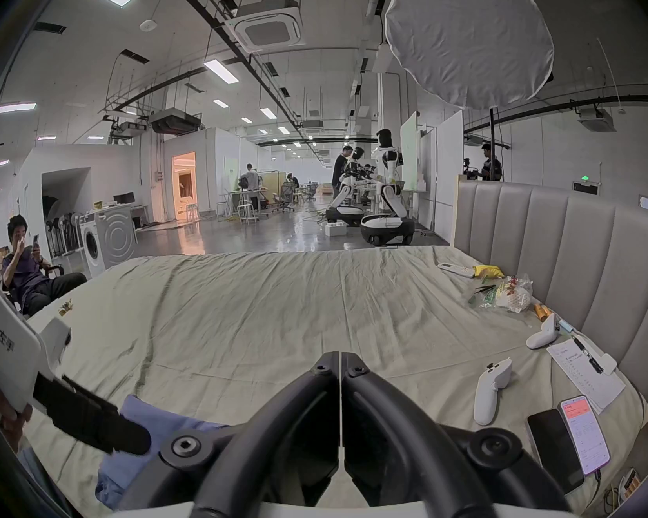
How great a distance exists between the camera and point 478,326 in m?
0.428

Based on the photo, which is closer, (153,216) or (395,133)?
(395,133)

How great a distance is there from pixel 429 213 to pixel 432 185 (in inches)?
20.68

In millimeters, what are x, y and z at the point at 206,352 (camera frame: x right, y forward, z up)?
(-250, 403, -195)

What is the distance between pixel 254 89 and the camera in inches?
213.27

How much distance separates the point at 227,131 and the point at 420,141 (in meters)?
6.291

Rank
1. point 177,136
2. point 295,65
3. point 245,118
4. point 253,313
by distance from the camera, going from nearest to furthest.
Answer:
point 253,313, point 295,65, point 177,136, point 245,118

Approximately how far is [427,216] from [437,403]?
3872 mm

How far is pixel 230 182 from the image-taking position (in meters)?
6.668

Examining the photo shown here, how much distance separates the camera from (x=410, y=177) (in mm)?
3579

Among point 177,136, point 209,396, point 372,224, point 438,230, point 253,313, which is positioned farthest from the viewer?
point 177,136

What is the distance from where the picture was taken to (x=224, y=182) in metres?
6.475

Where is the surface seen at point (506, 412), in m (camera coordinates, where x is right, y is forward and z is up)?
(0.281, 0.212, -0.245)

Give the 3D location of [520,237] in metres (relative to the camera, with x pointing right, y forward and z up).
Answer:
(0.658, 0.551, 0.075)

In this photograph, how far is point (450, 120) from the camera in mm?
2259

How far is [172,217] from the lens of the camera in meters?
6.284

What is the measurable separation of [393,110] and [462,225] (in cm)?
567.5

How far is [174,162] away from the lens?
594.8cm

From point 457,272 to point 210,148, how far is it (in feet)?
24.433

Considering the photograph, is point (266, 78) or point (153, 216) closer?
point (266, 78)

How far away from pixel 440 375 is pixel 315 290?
0.433 m

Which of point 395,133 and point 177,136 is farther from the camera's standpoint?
point 177,136

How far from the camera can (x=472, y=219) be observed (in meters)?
0.842
